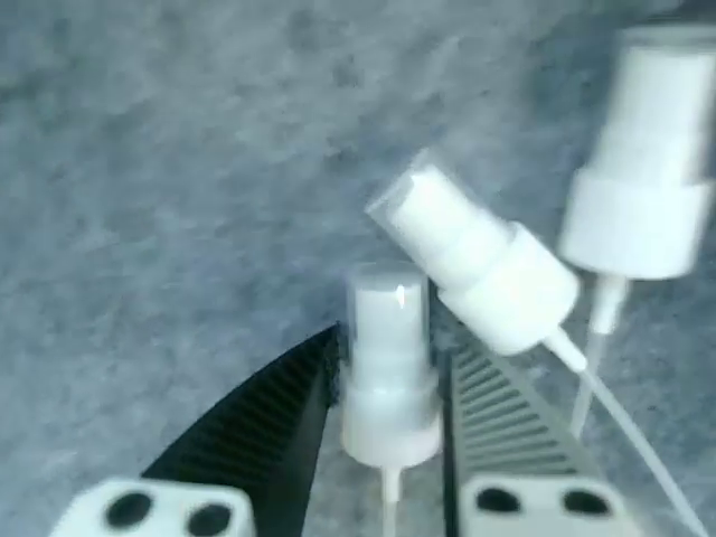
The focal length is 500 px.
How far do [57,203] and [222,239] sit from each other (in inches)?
1.48

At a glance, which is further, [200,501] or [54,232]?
[54,232]

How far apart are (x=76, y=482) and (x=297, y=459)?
0.276ft

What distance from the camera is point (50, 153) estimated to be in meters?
0.109

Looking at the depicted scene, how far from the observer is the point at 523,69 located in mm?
95

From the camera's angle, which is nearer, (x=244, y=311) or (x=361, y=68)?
(x=361, y=68)

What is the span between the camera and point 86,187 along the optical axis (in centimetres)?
11.1

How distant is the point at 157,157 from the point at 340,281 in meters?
0.047

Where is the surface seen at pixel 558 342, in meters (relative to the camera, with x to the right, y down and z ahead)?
(0.040, 0.015, 0.102)

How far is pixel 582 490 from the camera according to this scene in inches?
2.98

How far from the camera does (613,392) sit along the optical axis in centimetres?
11.7

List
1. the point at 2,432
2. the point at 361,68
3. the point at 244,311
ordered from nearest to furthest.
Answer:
the point at 361,68
the point at 244,311
the point at 2,432

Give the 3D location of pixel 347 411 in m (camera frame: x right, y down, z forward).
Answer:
(-0.002, 0.031, 0.108)

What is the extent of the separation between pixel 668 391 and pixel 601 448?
0.021m

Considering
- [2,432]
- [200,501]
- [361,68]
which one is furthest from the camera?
[2,432]

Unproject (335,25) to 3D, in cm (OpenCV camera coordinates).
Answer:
(-0.4, -4.6, 9.6)

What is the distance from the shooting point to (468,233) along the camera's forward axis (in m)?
0.091

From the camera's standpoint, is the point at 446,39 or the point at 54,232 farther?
the point at 54,232

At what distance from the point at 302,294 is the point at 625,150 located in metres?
0.070

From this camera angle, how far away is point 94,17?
9.9 cm

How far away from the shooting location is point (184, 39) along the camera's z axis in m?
0.099

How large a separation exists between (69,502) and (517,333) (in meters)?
0.136

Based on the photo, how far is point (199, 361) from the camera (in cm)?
12.4
